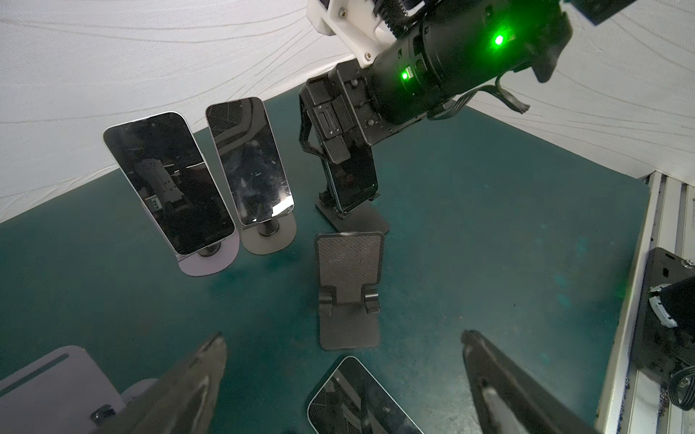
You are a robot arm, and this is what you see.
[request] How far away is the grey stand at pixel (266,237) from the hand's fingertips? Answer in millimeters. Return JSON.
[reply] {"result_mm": 296}
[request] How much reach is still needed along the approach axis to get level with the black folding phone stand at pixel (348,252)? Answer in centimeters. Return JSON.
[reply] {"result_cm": 13.5}
